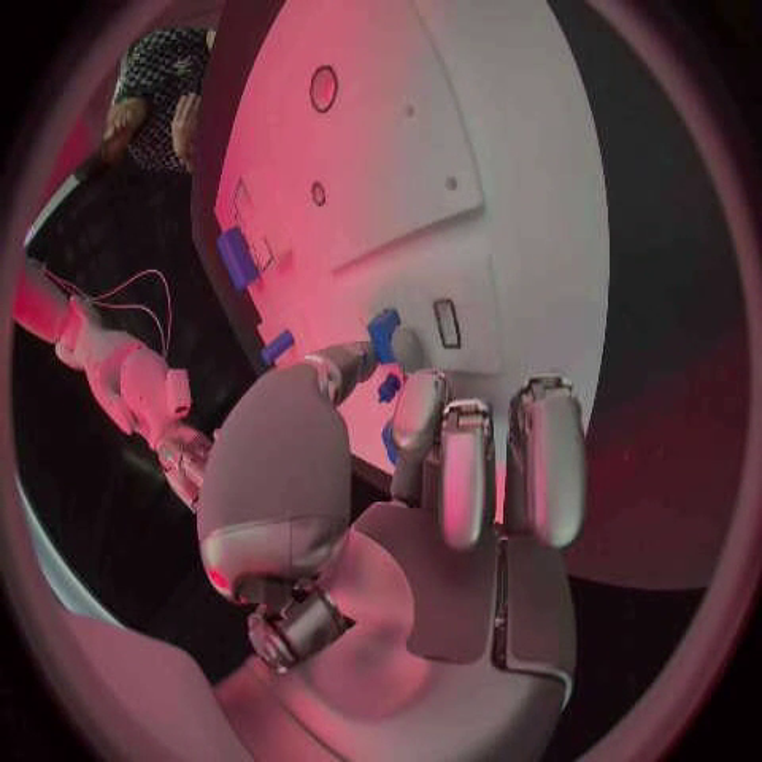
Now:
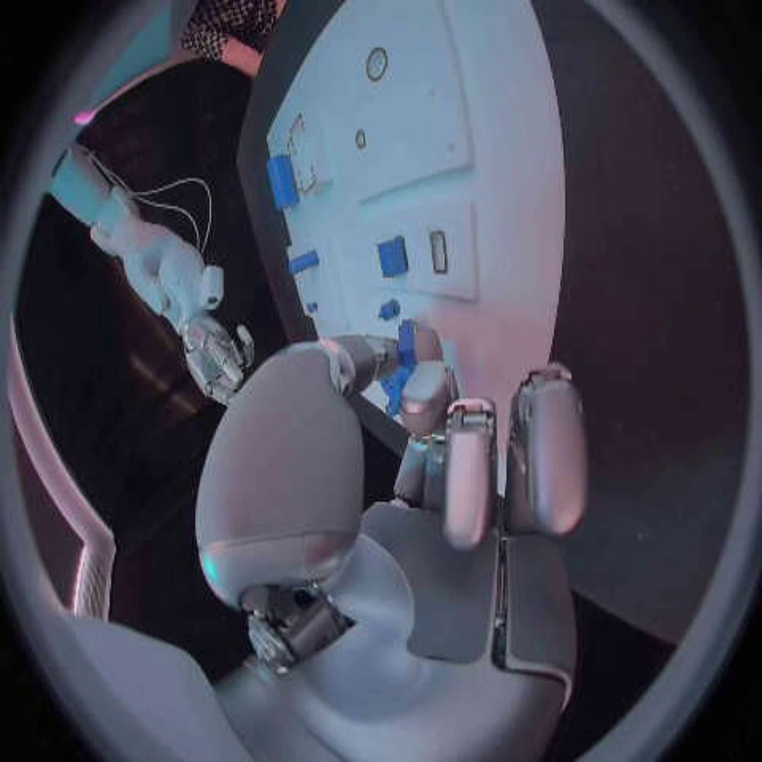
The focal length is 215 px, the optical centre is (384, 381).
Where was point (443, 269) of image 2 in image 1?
[455, 342]
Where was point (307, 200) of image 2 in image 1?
[268, 276]
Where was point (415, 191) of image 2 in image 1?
[404, 249]
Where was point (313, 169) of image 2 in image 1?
[267, 240]
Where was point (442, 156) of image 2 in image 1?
[439, 197]
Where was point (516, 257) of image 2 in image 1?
[550, 316]
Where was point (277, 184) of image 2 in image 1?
[232, 265]
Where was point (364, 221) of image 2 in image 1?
[341, 293]
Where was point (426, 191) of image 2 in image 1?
[420, 247]
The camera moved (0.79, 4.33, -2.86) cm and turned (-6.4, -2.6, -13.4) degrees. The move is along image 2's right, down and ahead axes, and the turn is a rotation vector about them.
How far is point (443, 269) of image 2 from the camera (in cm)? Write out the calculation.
Same point in image 1: (455, 342)
Lens distortion: too large to triangulate
Depth by eye ≈ 13.7 cm
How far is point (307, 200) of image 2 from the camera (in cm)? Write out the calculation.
Same point in image 1: (268, 276)
Lens distortion: too large to triangulate
Depth by eye ≈ 23.0 cm
